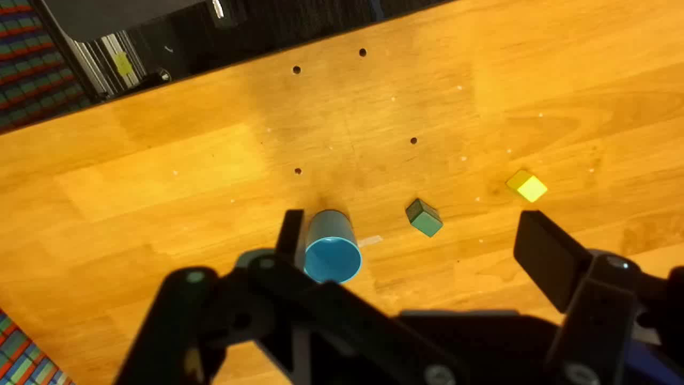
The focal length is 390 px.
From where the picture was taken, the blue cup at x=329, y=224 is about 532 millimeters away.
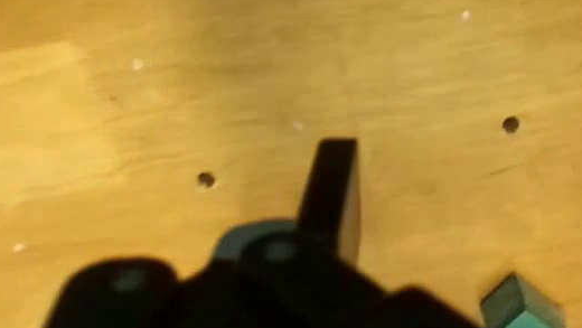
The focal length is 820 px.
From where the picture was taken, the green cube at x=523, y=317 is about 425 millimeters away.
